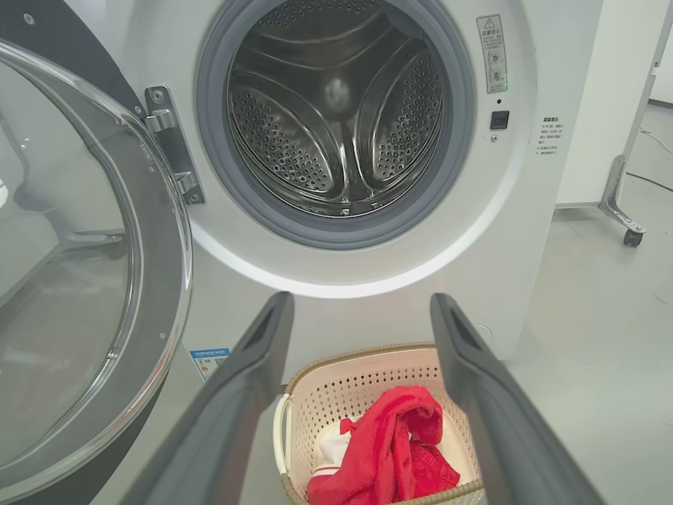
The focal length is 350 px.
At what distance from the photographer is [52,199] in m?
0.26

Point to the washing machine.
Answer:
(340, 125)

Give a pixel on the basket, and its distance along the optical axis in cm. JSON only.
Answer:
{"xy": [298, 421], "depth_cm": 48.9}

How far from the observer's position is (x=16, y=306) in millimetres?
244

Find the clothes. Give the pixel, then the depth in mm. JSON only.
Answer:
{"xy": [390, 448], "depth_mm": 416}

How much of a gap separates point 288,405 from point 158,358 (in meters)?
0.22

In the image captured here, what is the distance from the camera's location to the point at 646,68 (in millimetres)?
808

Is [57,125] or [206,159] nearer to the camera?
[57,125]

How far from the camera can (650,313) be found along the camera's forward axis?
0.71 metres

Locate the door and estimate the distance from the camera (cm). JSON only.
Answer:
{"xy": [59, 280], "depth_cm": 27.5}

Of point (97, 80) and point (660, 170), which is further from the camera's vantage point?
point (660, 170)

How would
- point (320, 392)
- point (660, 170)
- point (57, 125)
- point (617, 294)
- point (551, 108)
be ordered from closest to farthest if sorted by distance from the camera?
1. point (57, 125)
2. point (551, 108)
3. point (320, 392)
4. point (617, 294)
5. point (660, 170)

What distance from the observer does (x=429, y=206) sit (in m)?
0.46

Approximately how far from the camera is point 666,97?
2.40 meters

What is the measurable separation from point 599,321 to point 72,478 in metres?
0.90

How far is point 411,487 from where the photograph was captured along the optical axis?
0.41 metres

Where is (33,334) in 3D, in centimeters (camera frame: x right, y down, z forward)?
(-21.3, 5.8, 25.5)

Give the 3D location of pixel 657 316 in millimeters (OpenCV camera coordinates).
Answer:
(721, 146, 701)

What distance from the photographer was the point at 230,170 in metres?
0.43

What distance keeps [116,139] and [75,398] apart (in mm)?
202

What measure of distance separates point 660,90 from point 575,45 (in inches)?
128.75
